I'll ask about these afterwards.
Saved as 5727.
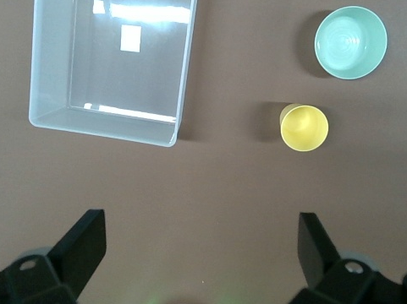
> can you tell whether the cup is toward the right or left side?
Right.
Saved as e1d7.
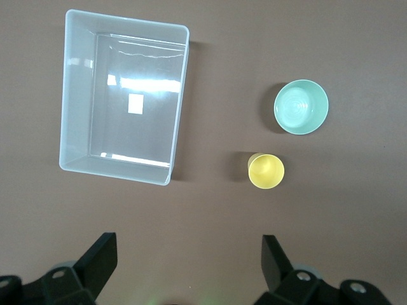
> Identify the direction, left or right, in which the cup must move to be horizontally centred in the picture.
Left.
